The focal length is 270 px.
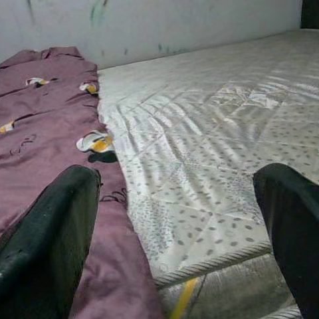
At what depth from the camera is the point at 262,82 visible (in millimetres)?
774

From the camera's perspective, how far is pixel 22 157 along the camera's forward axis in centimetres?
50.5

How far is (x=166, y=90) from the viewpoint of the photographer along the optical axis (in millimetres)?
850

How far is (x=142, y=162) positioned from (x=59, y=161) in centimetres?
14.8

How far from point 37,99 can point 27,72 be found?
35.5 centimetres

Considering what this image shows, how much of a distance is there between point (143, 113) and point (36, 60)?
0.829 m

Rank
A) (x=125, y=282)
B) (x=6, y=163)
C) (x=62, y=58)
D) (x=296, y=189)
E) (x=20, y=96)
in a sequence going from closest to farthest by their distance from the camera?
(x=296, y=189) → (x=125, y=282) → (x=6, y=163) → (x=20, y=96) → (x=62, y=58)

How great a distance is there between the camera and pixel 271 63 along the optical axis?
964mm

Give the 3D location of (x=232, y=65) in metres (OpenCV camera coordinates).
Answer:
(0.277, -0.357, 1.023)

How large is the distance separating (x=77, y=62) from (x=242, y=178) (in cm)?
105.8

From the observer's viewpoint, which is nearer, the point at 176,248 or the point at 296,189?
the point at 296,189

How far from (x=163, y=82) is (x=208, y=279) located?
788 millimetres

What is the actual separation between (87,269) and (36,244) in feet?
0.667

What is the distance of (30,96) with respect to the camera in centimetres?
92.2

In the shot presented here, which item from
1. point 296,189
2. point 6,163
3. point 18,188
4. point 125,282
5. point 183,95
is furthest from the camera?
point 183,95

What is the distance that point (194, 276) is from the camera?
27.0 centimetres

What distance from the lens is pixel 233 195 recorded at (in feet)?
1.183

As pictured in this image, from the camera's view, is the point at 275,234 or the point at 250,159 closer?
the point at 275,234

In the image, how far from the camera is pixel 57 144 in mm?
532

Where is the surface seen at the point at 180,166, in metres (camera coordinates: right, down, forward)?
(0.036, 0.012, 0.447)

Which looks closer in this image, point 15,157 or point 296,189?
point 296,189

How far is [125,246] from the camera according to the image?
0.250m

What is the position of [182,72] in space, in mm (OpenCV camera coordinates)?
(89, -338, 1045)
